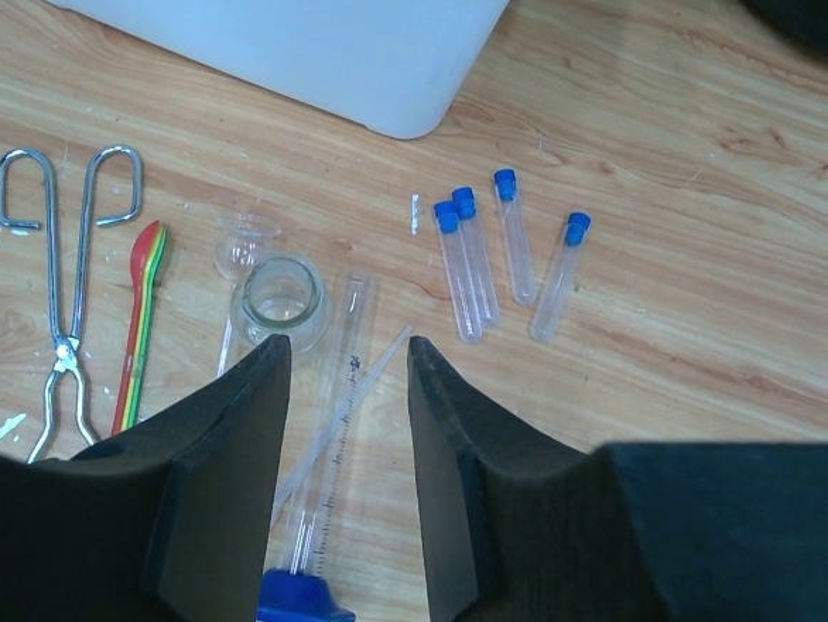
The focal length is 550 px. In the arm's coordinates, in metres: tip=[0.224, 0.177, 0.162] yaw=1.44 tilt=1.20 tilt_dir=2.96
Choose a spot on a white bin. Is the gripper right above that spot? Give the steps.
White bin: pixel (365, 31)
Where the gripper would land: (321, 408)
Gap right in the picture ≈ 0.012 m
Gap up in the picture ≈ 0.164 m
Picture right, in the arm's axes = (cos(yaw), sin(yaw)) = (cos(1.44), sin(1.44)) = (0.130, 0.991)
Picture up, in the arm's axes = (-sin(yaw), cos(yaw)) = (-0.991, 0.130)
Move = gap right × picture right + gap up × picture up = 0.012 × (0.130, 0.991) + 0.164 × (-0.991, 0.130) = (-0.161, 0.033) m
Target = tip + move = (0.224, 0.177) + (-0.161, 0.033) = (0.063, 0.210) m
Distance to move = √((-0.161)² + 0.033²) = 0.164 m
Lined up (within 0.02 m)? 0.164 ≥ 0.02, so no
